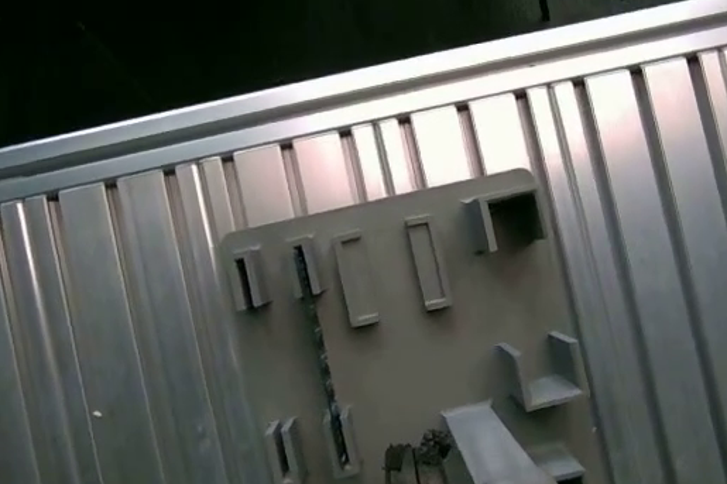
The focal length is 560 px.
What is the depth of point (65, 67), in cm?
122.5
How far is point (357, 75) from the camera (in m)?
0.371
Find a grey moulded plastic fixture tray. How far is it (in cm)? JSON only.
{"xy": [401, 316], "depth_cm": 35.9}
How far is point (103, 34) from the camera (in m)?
1.228
